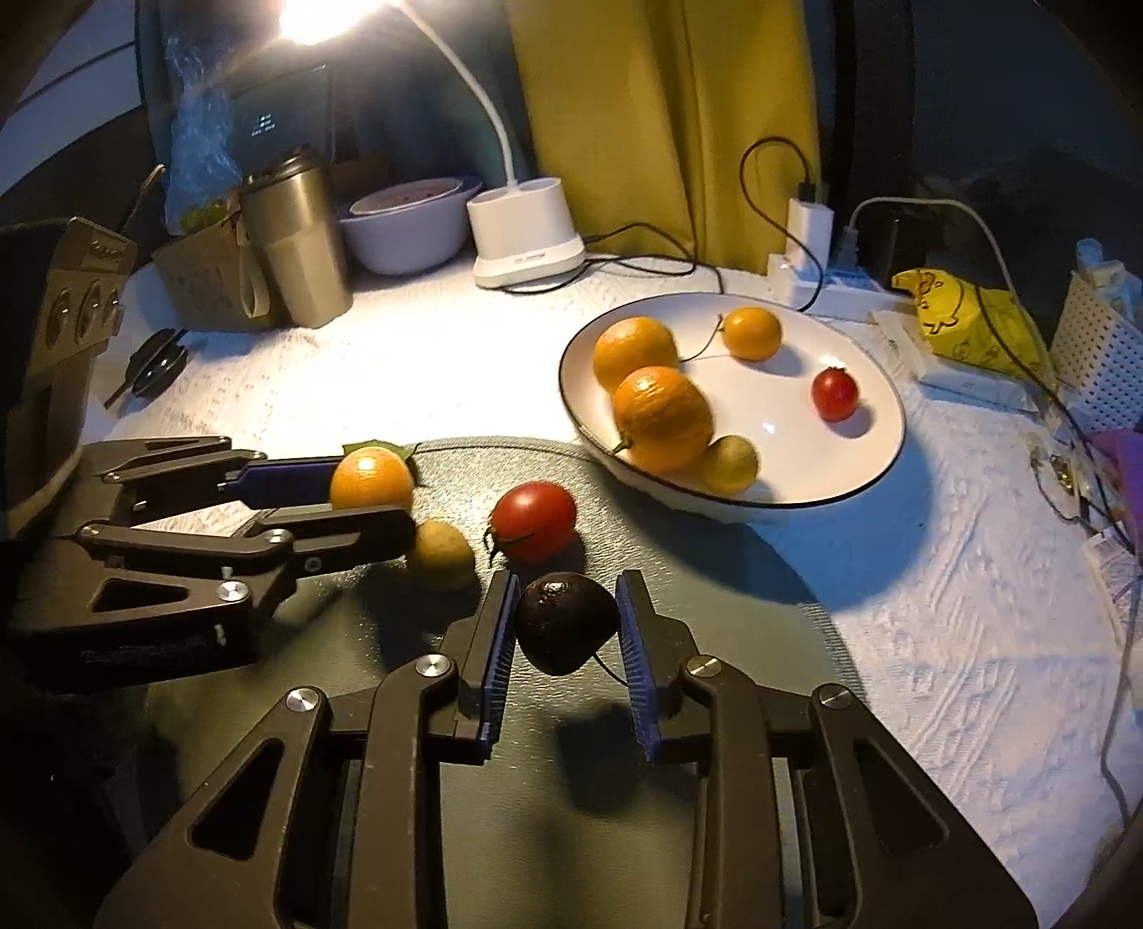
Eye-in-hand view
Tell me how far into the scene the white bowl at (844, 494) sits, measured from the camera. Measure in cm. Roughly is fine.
14 cm

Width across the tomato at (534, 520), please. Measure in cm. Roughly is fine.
3 cm

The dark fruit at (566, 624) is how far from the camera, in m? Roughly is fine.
0.10 m

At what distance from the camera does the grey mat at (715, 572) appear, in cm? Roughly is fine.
16 cm

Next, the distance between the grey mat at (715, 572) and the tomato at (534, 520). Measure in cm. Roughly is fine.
7 cm

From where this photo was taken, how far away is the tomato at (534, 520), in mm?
151 mm

